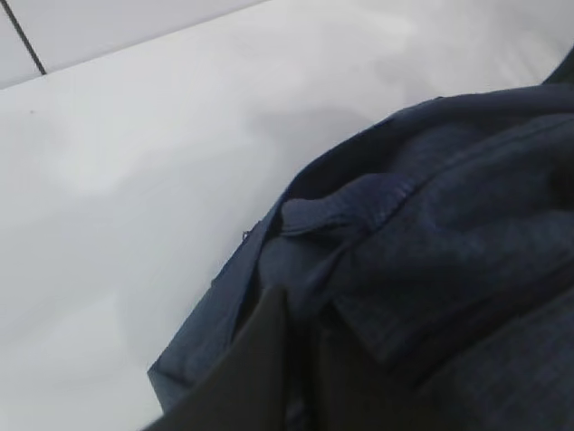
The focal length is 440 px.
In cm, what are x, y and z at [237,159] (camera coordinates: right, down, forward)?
(-3.3, -3.7, 29.5)

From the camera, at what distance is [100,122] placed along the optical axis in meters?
0.297

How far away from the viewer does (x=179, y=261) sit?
10.16 inches

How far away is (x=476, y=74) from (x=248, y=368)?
0.348 metres

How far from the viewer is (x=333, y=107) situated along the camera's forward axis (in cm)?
32.5

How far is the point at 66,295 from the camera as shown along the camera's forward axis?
242 millimetres

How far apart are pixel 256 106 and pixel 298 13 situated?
107 millimetres

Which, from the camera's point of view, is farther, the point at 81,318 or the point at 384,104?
the point at 384,104

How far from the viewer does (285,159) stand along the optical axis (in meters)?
0.299

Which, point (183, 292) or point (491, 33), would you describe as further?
point (491, 33)

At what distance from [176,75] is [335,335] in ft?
0.913

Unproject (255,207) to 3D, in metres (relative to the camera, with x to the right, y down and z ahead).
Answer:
(-0.020, -0.005, 0.280)

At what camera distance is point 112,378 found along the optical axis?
0.226 m

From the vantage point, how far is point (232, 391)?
0.072 metres

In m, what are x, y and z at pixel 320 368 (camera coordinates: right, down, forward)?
(0.006, 0.027, 0.080)

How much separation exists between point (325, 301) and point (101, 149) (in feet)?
0.763

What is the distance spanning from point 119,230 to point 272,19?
213mm

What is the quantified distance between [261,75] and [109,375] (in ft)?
0.735

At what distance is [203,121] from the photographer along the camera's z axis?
1.006 ft

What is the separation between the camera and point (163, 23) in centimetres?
33.8

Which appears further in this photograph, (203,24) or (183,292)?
(203,24)
